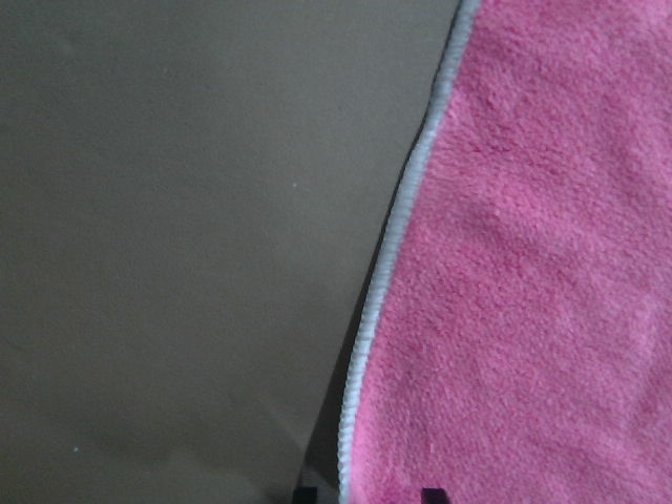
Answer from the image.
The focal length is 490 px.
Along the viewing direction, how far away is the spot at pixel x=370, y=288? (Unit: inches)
6.6 inches from the camera.
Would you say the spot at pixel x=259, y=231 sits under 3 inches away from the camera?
Nope.
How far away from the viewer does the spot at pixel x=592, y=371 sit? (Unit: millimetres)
It's 175 millimetres away.
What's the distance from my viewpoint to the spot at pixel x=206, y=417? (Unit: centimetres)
Roughly 16.4 centimetres.
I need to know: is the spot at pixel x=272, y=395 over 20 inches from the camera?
Nope.
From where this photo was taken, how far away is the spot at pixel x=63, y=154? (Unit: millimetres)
155 millimetres from the camera.
